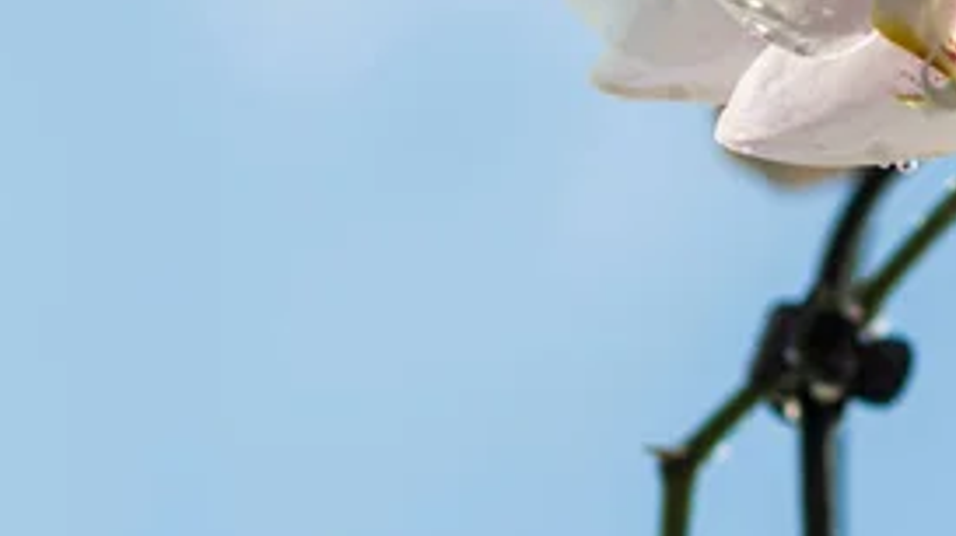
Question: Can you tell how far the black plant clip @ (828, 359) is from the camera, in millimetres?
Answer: 577 millimetres

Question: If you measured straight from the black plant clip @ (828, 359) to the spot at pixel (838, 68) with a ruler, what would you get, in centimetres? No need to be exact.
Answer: 7 centimetres

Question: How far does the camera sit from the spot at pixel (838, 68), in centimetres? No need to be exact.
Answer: 51 centimetres

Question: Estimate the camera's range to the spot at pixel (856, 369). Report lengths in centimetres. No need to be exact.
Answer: 58 centimetres

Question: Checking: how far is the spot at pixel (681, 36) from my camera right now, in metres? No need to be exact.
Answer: 0.53 metres

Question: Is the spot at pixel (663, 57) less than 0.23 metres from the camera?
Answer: no

